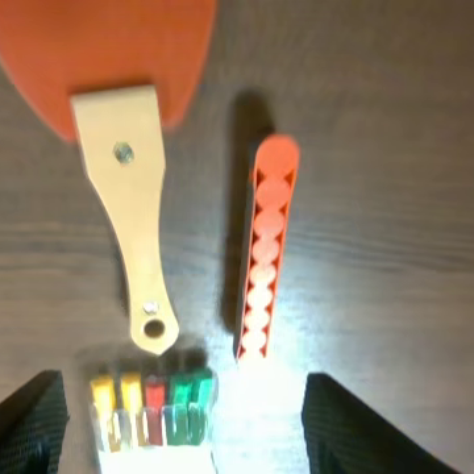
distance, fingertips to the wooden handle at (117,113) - 12cm
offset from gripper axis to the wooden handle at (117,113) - 3cm to the left, then 4cm up
